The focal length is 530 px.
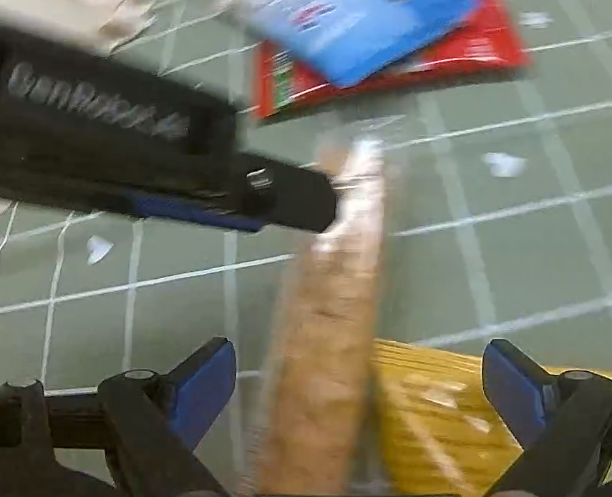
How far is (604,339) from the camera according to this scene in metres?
0.170

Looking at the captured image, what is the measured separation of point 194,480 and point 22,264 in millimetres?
247

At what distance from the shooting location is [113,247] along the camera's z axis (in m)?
0.252

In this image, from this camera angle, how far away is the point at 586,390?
8.3 centimetres

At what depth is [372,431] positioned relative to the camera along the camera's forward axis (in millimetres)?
177

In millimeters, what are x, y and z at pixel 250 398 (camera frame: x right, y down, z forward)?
(-21, 57, 197)

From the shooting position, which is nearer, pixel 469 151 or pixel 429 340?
pixel 429 340

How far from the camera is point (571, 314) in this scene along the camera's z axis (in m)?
0.179

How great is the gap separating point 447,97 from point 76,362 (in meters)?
0.215

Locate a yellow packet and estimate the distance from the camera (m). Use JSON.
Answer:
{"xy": [436, 418], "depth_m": 0.153}

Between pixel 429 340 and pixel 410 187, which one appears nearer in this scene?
pixel 429 340

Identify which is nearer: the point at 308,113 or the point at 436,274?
the point at 436,274

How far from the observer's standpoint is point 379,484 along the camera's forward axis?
0.553 ft

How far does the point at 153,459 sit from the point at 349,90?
22.2cm

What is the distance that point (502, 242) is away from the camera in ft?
0.658

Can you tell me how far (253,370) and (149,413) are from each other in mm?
122

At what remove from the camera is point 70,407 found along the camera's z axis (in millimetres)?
85

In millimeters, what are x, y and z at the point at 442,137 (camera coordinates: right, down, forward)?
(62, -50, 234)
